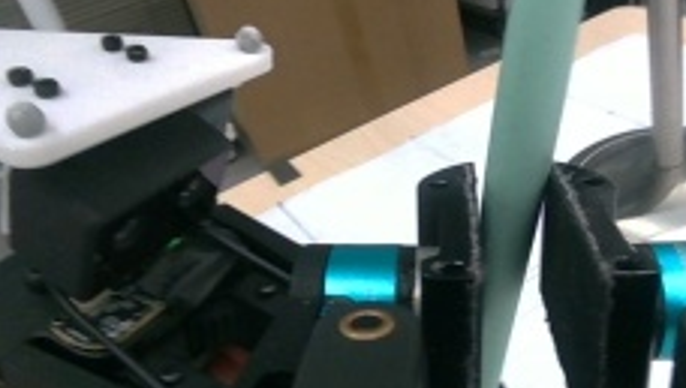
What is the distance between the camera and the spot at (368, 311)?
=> 2.7 inches
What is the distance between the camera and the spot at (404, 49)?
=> 75.1 inches
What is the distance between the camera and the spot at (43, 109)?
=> 5.0 inches
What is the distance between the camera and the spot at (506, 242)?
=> 3.9 inches
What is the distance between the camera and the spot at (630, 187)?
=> 15.6 inches
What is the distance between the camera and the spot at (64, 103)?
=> 5.0 inches
